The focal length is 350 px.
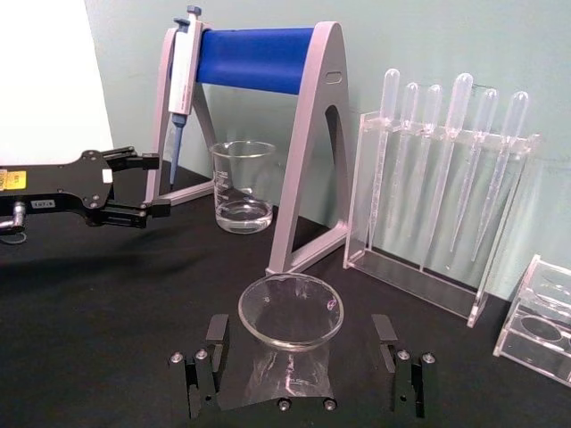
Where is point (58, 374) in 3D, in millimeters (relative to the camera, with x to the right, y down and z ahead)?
(-184, 131, 285)

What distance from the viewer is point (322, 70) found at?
1.141ft

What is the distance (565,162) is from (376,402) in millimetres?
272

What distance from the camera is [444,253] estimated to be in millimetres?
424

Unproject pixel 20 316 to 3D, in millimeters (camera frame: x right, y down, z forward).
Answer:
(-261, 101, 345)

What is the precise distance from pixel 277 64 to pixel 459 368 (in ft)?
1.147

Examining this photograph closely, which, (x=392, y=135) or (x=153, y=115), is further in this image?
(x=153, y=115)

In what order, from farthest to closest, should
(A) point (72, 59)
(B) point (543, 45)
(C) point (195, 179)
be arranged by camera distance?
(A) point (72, 59) → (C) point (195, 179) → (B) point (543, 45)

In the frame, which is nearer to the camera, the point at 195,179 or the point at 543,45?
the point at 543,45

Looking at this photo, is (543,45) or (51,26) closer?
(543,45)

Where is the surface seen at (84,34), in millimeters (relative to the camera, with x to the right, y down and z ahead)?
(-507, -459, 887)

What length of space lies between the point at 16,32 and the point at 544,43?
1013mm

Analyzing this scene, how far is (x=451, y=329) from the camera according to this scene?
34.3 cm

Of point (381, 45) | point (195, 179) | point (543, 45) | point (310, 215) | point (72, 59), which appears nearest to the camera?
point (543, 45)

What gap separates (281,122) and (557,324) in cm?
42.2

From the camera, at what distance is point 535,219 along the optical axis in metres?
0.347

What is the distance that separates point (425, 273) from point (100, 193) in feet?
1.185

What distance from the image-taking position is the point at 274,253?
404 millimetres

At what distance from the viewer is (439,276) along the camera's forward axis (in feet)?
1.397

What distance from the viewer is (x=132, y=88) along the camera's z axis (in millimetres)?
844

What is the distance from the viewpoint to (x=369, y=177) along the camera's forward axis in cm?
40.1

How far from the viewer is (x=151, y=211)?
1.121ft

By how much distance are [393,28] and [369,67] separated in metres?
0.049
